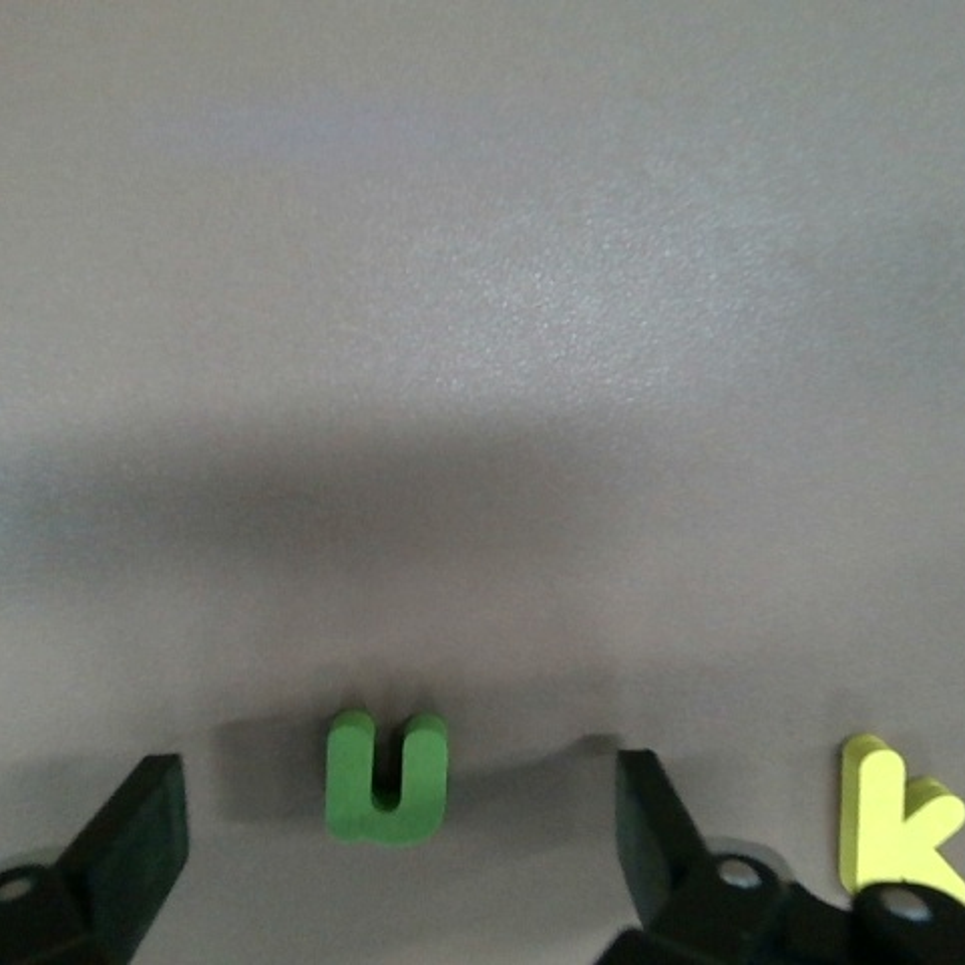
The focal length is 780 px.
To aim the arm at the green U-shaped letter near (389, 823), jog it 0.2 cm to the left and 0.3 cm down.
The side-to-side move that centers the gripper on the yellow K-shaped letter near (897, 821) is 9.6 cm to the right.
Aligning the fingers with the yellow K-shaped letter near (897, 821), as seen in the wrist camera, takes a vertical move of 0.3 cm down.
